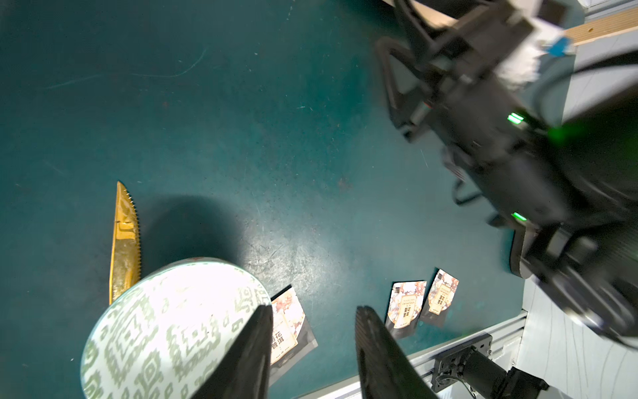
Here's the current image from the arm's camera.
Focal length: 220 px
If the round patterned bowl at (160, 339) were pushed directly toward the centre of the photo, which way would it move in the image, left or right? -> right
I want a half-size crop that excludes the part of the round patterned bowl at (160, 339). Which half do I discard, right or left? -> left
